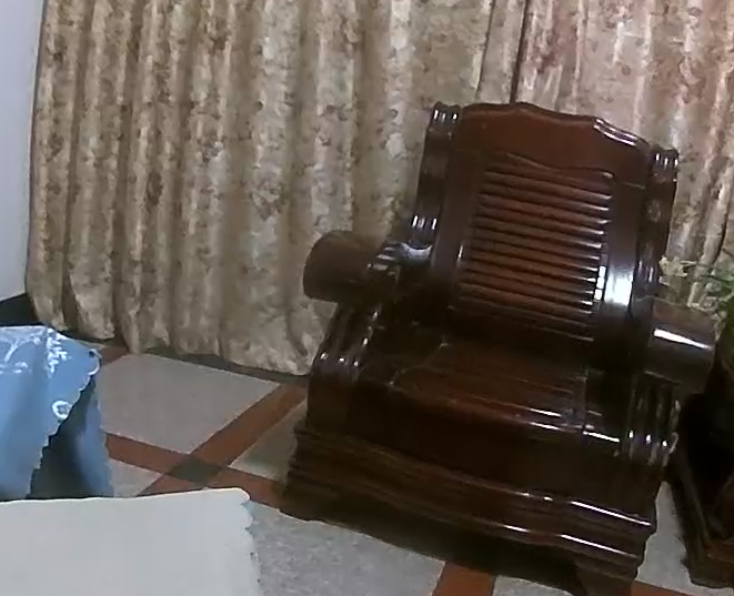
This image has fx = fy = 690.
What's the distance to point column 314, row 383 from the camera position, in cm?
Roughly 140.7 centimeters from the viewpoint.
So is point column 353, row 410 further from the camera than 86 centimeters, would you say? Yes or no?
yes
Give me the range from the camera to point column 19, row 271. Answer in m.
Around 2.474 meters.
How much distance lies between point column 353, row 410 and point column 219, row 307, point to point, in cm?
About 109.3 centimeters apart.
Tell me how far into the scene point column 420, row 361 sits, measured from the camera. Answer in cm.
154.2 centimeters or so.
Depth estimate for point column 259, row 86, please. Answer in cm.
It's 217.5 centimeters away.
